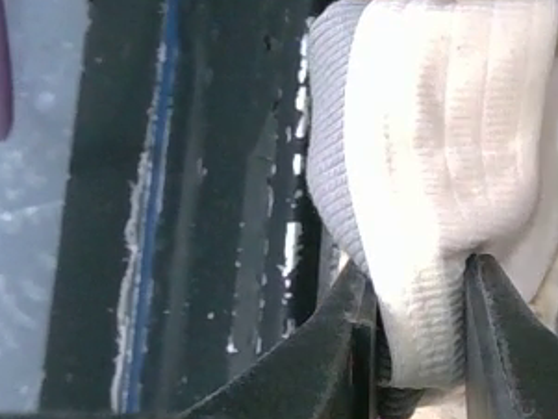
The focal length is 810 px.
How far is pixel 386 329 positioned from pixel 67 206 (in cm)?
18.3

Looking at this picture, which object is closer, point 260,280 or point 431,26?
point 431,26

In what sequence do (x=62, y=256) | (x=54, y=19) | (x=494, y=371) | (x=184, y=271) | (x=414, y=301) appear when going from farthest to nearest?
(x=54, y=19) → (x=62, y=256) → (x=184, y=271) → (x=414, y=301) → (x=494, y=371)

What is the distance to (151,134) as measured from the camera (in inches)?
10.24

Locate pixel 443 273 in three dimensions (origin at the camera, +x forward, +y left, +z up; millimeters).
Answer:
(129, -27, -10)

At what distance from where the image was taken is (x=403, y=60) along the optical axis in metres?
0.133

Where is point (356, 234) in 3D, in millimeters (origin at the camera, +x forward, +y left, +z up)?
(134, -13, -4)

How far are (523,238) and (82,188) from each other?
18.2cm

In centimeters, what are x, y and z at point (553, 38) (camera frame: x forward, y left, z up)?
(13.2, -4.7, 3.0)

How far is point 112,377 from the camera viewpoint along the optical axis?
255mm

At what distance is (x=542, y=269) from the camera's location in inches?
5.53

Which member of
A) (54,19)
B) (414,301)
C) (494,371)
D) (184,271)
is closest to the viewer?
(494,371)

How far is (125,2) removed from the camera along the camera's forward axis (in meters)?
0.280

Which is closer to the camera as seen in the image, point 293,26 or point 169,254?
point 293,26

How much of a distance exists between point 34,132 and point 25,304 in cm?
6.3

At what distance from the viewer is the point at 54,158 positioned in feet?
0.988

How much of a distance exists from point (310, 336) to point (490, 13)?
6.5 centimetres

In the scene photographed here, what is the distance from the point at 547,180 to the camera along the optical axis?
136mm

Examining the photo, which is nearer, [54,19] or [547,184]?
[547,184]

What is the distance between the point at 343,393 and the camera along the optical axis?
8.5 centimetres

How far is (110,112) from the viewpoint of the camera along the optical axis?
0.912ft

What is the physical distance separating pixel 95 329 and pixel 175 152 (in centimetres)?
6.2
